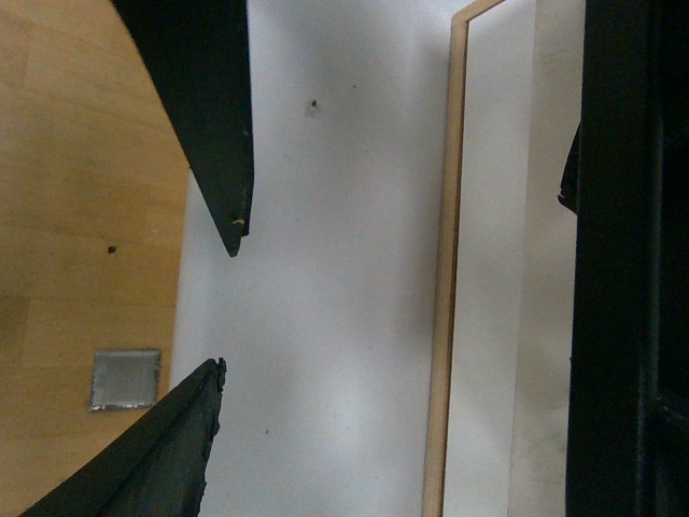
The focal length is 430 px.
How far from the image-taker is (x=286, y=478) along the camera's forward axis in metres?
0.221

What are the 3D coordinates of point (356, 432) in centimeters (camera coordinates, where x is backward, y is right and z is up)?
(-24.7, 0.7, -9.7)

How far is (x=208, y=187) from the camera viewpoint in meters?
0.087

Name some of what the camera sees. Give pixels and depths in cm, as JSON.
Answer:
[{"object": "black handle", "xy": [624, 324], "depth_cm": 7.8}]

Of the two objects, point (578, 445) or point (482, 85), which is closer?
point (578, 445)

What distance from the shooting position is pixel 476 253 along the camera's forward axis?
0.273m

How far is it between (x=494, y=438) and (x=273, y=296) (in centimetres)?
14.9

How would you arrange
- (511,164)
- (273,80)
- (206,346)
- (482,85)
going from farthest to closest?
1. (482,85)
2. (511,164)
3. (273,80)
4. (206,346)

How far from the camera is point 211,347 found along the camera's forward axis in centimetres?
20.7

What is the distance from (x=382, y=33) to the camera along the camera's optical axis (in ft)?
0.907

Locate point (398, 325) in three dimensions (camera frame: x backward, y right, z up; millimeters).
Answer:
(-270, 34, -39)

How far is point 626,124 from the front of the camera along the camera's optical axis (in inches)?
3.17

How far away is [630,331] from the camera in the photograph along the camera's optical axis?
0.253ft

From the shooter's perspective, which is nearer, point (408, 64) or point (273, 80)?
point (273, 80)

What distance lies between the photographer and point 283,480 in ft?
0.722

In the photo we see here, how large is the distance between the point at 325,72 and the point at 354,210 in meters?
0.082

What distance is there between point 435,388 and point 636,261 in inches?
8.73

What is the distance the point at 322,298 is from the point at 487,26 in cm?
21.8
